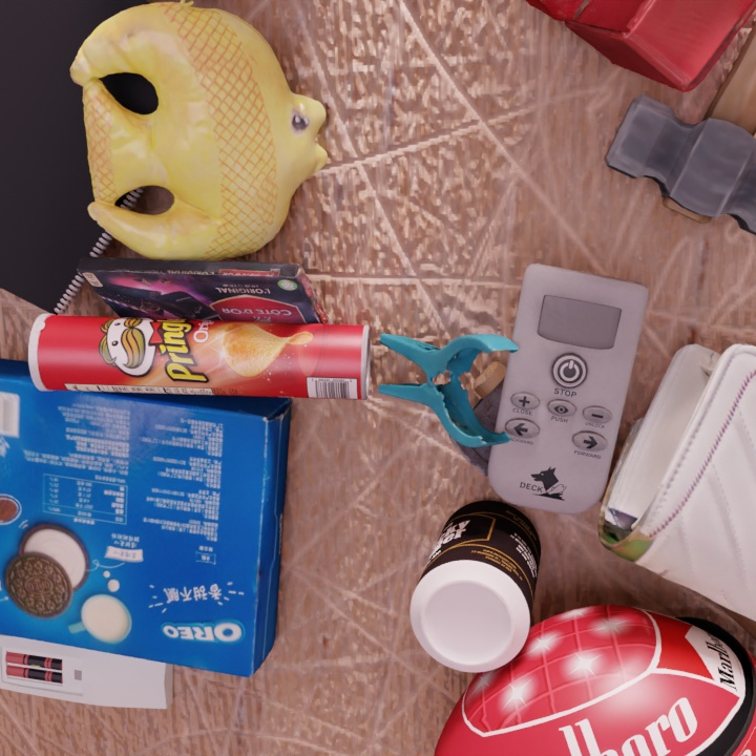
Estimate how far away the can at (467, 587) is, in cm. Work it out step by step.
Edge pixels: (475, 501), (475, 673)
Real size across the view ≈ 11.1 cm
Apparent size = 673 - 501 = 172 px
Focal length ≈ 960 px
Depth = focal length · real size / apparent size = 960 · 11.1 / 172 = 62.0 cm
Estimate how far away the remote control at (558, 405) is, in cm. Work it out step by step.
Edge pixels: (591, 274), (544, 511)
Real size across the view ≈ 14.7 cm
Apparent size = √((591 - 544)² + (511 - 274)²) = 242 px
Depth = focal length · real size / apparent size = 960 · 14.7 / 242 = 58.3 cm
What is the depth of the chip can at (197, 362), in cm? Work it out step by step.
Edge pixels: (27, 351), (369, 362)
Real size across the view ≈ 22.7 cm
Apparent size = √((369 - 27)² + (362 - 351)²) = 342 px
Depth = focal length · real size / apparent size = 960 · 22.7 / 342 = 63.7 cm
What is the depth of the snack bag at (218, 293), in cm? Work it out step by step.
Edge pixels: (90, 287), (314, 293)
Real size across the view ≈ 15.0 cm
Apparent size = √((314 - 90)² + (293 - 287)²) = 224 px
Depth = focal length · real size / apparent size = 960 · 15.0 / 224 = 64.3 cm
